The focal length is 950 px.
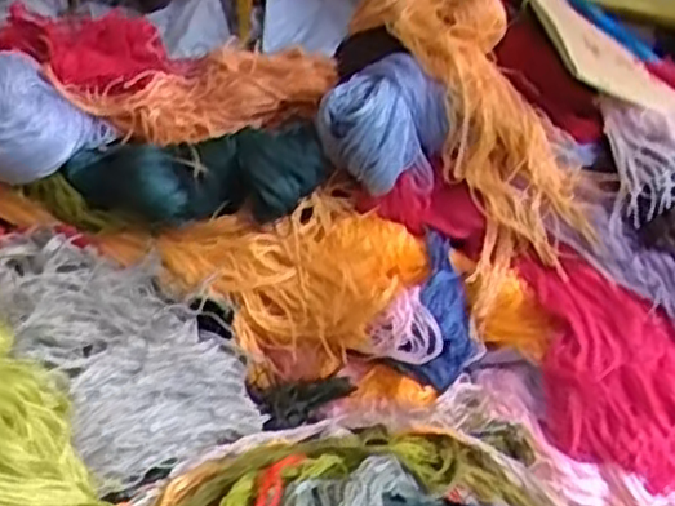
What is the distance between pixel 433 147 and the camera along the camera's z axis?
0.735 m

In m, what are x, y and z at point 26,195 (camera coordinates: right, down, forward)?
(-0.245, -0.045, 0.741)

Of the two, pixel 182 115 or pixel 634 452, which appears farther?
pixel 182 115

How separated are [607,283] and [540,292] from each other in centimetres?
5.1

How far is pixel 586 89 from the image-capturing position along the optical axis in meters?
0.760

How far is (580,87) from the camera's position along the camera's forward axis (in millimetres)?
764

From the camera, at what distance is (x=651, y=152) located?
0.754 metres

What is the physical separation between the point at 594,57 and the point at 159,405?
1.405 feet

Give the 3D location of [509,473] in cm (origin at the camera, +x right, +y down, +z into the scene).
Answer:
(11.3, 14.5, 62.9)

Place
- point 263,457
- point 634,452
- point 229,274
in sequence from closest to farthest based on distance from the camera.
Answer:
point 263,457
point 634,452
point 229,274

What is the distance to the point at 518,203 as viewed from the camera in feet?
2.410

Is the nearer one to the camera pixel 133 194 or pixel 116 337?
pixel 116 337

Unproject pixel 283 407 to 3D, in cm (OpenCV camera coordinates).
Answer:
(-3.9, 11.1, 68.4)

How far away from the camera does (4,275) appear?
63.0 centimetres

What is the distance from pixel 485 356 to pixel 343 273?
0.127 metres

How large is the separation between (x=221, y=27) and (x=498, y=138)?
2.290 meters

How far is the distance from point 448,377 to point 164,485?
23.0cm

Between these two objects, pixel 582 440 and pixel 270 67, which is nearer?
pixel 582 440

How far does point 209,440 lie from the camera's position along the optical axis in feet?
2.004

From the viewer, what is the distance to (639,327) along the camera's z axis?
2.299 feet

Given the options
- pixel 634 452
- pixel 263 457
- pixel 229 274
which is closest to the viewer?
pixel 263 457

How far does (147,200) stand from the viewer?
697 mm

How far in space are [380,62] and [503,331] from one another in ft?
0.744
